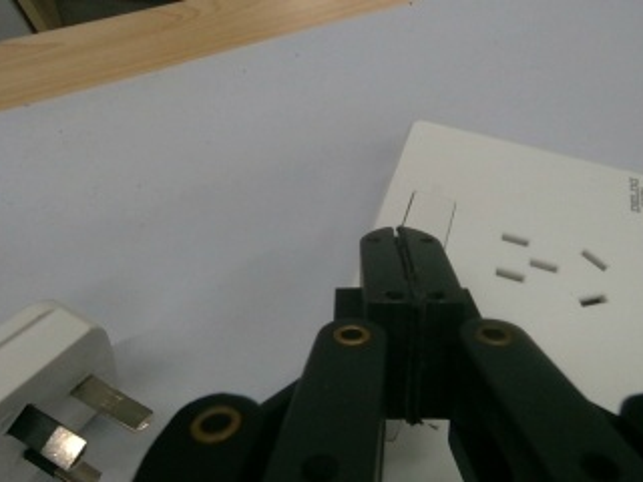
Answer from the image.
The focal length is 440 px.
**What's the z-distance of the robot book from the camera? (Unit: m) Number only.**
robot book not found

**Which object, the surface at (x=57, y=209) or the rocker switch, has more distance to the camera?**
surface at (x=57, y=209)

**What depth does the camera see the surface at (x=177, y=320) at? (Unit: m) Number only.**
0.144

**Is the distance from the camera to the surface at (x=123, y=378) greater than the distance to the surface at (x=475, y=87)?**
no

